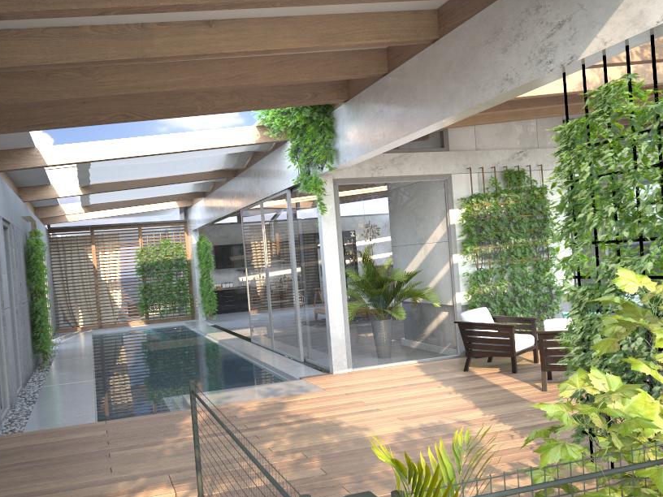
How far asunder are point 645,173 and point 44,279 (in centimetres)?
1163

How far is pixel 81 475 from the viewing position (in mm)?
5712

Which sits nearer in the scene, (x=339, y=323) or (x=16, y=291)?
(x=339, y=323)

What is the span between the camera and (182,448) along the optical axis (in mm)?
6324

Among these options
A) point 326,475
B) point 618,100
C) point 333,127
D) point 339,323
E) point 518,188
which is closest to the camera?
point 618,100

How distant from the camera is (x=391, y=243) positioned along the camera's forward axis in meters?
10.2

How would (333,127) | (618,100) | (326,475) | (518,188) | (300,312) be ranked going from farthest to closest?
(300,312) → (518,188) → (333,127) → (326,475) → (618,100)

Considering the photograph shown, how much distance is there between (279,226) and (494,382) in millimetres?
4962

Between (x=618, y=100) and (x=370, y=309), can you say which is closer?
(x=618, y=100)

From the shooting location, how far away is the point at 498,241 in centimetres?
1046

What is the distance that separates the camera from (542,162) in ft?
35.9

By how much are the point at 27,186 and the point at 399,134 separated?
9.11 m

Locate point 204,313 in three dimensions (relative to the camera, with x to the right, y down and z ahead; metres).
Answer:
(-3.72, 1.92, 21.02)

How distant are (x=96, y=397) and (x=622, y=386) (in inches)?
352

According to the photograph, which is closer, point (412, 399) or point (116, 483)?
point (116, 483)

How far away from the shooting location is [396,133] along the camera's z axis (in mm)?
7263

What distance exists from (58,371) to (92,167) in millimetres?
3559

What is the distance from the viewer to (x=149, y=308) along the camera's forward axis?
21993 millimetres

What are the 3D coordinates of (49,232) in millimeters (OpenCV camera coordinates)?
(-8365, -467, 21303)

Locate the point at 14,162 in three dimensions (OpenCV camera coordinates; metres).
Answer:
(-4.30, -1.17, 9.77)

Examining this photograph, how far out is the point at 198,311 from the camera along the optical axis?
2169 centimetres

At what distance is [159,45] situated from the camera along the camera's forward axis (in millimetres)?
5575

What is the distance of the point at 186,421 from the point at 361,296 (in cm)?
340
